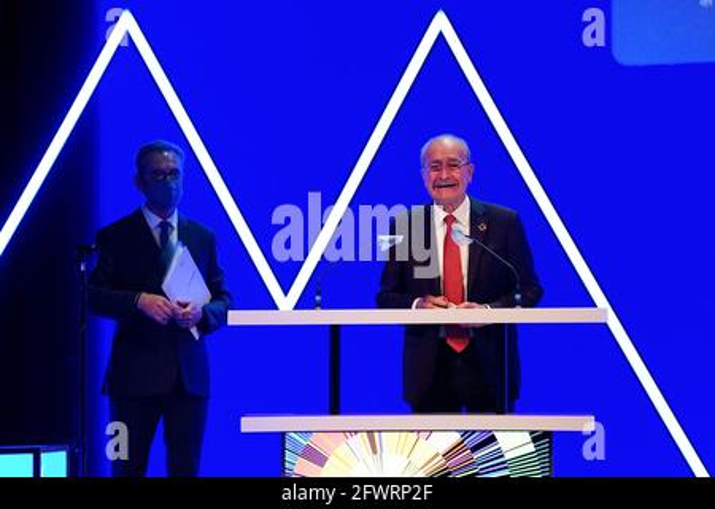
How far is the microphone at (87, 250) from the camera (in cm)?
1219.5
